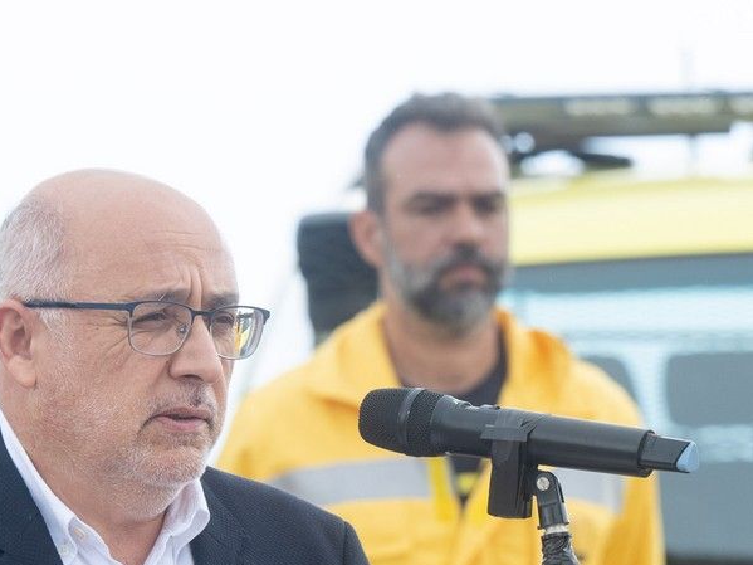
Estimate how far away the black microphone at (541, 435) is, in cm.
525.0
